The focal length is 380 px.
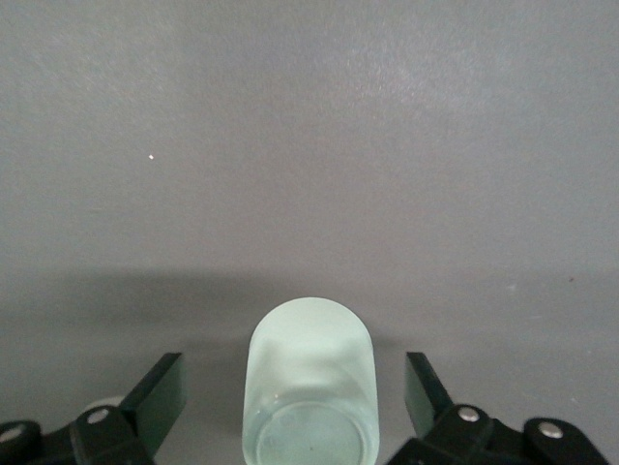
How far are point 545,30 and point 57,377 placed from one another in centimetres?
35.2

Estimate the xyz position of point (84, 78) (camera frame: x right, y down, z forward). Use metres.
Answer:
(-0.126, -0.086, 0.205)

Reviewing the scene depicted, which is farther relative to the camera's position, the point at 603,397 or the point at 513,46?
the point at 603,397

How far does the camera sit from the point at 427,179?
0.713 ft

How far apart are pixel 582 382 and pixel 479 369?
68mm

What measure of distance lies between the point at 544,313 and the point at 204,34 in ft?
0.849

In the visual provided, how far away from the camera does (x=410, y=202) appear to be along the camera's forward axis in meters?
0.219

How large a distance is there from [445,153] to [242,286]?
0.142 m

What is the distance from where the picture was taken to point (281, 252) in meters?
0.221

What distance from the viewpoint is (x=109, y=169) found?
0.696 feet

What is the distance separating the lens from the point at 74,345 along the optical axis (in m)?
0.225

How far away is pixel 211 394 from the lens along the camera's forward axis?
0.231 metres

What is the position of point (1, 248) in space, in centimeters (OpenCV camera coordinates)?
(-18.1, 0.8, 21.7)

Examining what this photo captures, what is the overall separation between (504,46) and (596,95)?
0.201ft

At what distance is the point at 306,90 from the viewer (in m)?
0.209

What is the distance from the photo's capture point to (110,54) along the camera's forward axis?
0.670ft

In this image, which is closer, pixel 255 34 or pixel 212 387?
pixel 255 34

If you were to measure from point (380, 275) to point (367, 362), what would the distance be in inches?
2.34

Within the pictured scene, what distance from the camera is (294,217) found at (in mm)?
218

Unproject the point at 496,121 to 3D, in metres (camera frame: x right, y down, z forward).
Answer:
(0.106, -0.065, 0.214)
